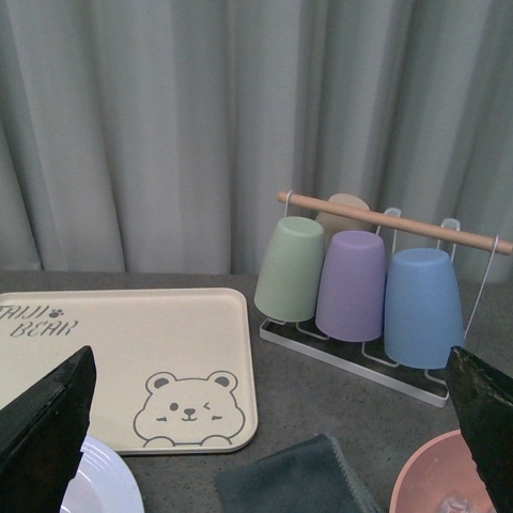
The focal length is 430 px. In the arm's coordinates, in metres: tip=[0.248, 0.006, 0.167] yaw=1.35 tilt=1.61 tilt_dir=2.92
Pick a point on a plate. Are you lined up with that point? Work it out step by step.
Plate: at (104, 486)
Going straight down, the gripper lands: below the image
Gap right in the image ~ -0.120 m
Gap up in the image ~ 0.149 m
Image right, in the arm's axes = (cos(yaw), sin(yaw)) = (cos(1.35), sin(1.35)) = (0.219, 0.976)
Image up, in the arm's axes = (-sin(yaw), cos(yaw)) = (-0.976, 0.219)
Move = gap right * image right + gap up * image up = -0.120 * (0.219, 0.976) + 0.149 * (-0.976, 0.219) = (-0.172, -0.084) m
Target = tip + move = (0.248, 0.006) + (-0.172, -0.084) = (0.076, -0.078) m
Distance to move = sqrt((-0.172)**2 + (-0.084)**2) = 0.191 m
Lined up (within 0.02 m)? 0.191 >= 0.02, so no
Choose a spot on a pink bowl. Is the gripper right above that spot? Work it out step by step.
Pink bowl: at (426, 472)
Going straight down, the gripper lands: below the image
Gap right in the image ~ 0.136 m
Gap up in the image ~ 0.127 m
Image right, in the arm's axes = (cos(yaw), sin(yaw)) = (cos(1.35), sin(1.35)) = (0.219, 0.976)
Image up, in the arm's axes = (-sin(yaw), cos(yaw)) = (-0.976, 0.219)
Move = gap right * image right + gap up * image up = 0.136 * (0.219, 0.976) + 0.127 * (-0.976, 0.219) = (-0.094, 0.161) m
Target = tip + move = (0.248, 0.006) + (-0.094, 0.161) = (0.154, 0.167) m
Distance to move = sqrt((-0.094)**2 + 0.161**2) = 0.186 m
Lined up (within 0.02 m)? 0.186 >= 0.02, so no
